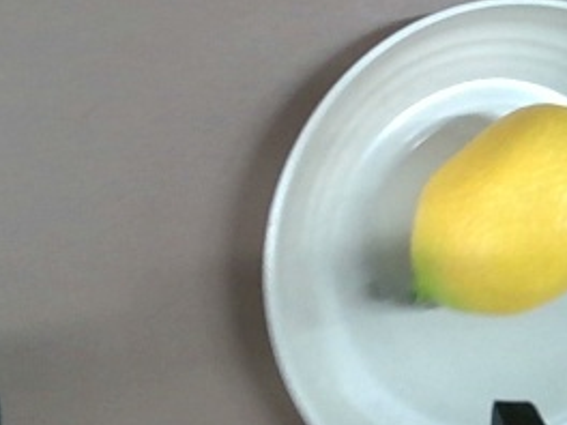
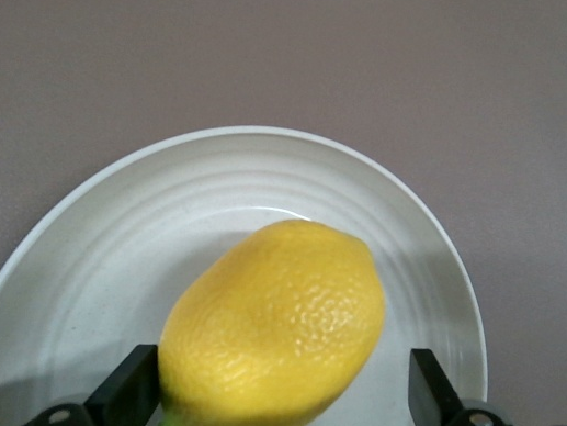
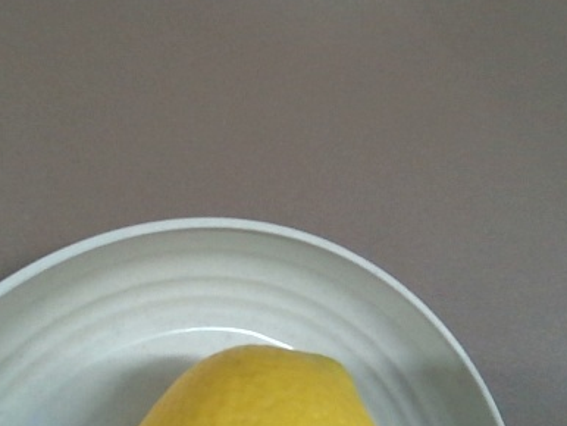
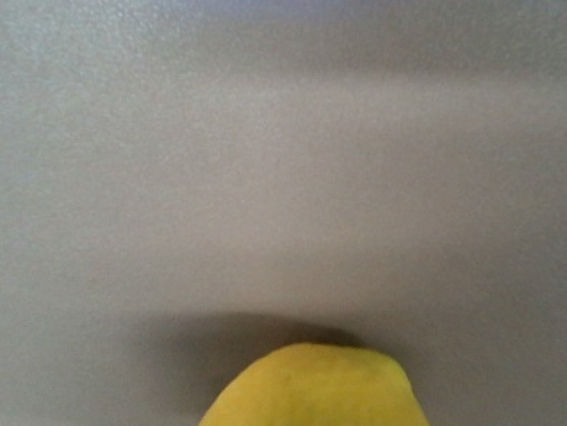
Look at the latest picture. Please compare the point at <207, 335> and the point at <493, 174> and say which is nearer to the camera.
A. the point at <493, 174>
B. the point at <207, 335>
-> A
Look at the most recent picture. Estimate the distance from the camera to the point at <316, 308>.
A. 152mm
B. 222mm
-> A
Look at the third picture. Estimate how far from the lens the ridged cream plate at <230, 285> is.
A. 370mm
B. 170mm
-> B
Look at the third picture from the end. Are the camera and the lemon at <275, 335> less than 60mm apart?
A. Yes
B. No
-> B
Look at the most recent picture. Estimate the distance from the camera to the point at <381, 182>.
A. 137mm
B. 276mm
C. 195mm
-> A
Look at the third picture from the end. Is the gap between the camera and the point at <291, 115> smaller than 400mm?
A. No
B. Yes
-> B
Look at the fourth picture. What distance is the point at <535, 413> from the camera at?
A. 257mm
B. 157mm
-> B
